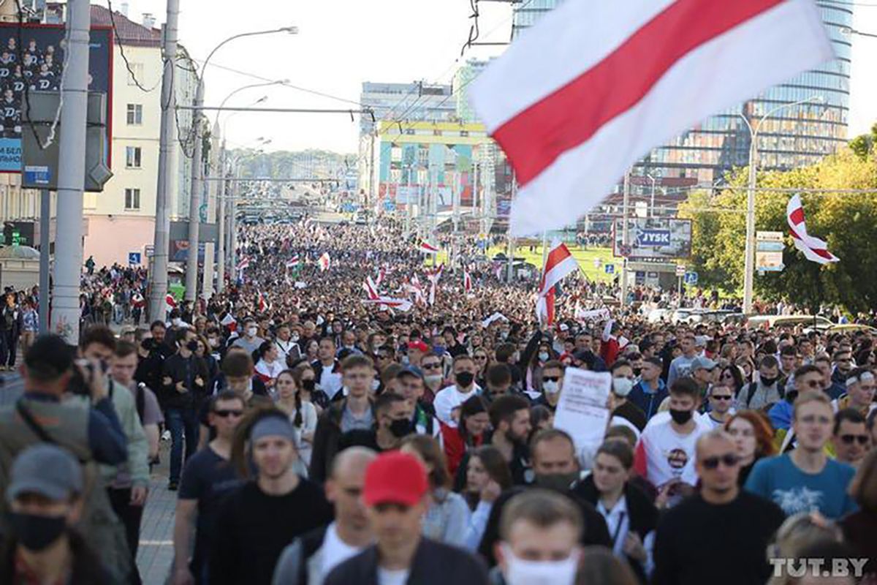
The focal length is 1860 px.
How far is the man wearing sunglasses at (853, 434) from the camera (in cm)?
955.5
